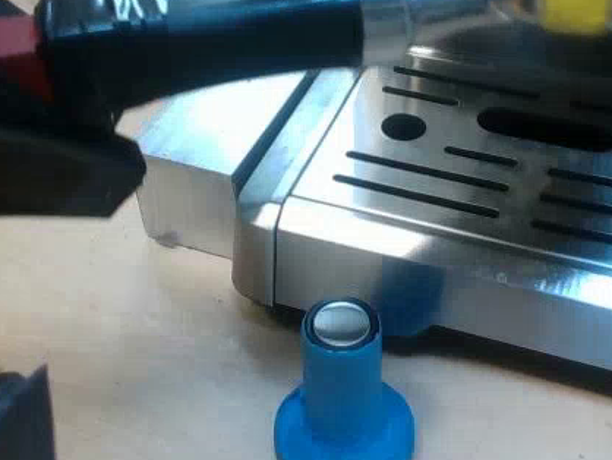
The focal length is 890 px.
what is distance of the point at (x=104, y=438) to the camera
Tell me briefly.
Along the camera's viewing axis, the point at (x=104, y=438) is 33.8 cm out.
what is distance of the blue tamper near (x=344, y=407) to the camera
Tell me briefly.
Along the camera's viewing axis, the blue tamper near (x=344, y=407) is 29.3 cm out.
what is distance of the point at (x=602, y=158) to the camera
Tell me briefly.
Along the camera's viewing axis, the point at (x=602, y=158) is 35.2 cm out.
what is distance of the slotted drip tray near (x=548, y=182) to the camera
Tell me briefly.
Along the camera's viewing axis, the slotted drip tray near (x=548, y=182) is 34.4 cm out.
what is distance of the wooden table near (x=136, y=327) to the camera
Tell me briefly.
Along the camera's viewing axis, the wooden table near (x=136, y=327) is 37.7 cm out.
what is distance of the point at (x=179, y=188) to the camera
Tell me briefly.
Along the camera's viewing axis, the point at (x=179, y=188) is 38.3 cm out.
